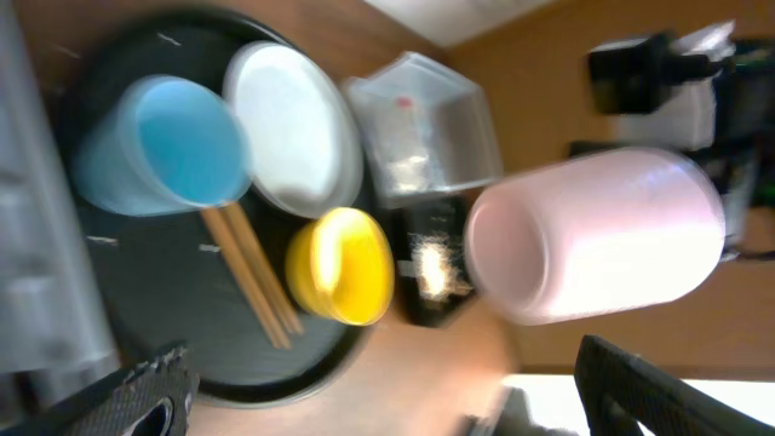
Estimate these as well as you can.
camera to the yellow bowl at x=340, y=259 distance pls
No need to be exact. Answer: 455 mm
What's the lateral misalignment of the yellow bowl relative to the jaws? No need to be exact. Answer: left by 55 mm
What is the Euclidean distance from the gripper fingertips to the small blue cup? No need to be exact. Answer: 245 mm
With respect to the gripper, is the wooden chopstick at x=216, y=223 located on the left or on the right? Answer: left
